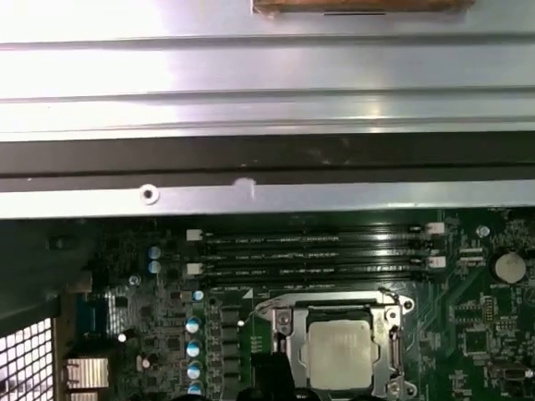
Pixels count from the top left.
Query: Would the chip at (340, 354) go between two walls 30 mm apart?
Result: no
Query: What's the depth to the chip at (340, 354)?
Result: 228 mm
